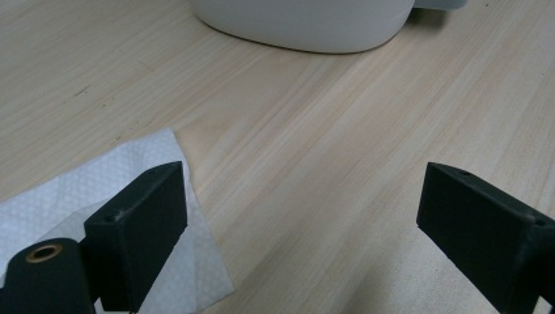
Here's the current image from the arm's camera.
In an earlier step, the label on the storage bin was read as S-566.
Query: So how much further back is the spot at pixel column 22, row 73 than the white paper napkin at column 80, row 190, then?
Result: Roughly 6.9 cm
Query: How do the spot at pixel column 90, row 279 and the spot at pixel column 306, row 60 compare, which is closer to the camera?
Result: The spot at pixel column 90, row 279
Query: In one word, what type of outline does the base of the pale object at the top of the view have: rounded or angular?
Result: Rounded
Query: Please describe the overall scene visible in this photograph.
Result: The photograph shows a light wood-grain surface viewed from between two dark gripper fingers. A white, textured sheet of paper lies at the left, partly hidden by one of the fingers. The lower part of a smooth, pale grey object is visible at the top edge.
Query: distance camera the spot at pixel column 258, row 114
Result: Roughly 17.7 cm
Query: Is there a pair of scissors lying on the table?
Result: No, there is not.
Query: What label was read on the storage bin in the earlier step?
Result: The label on the storage bin was read as S-566.
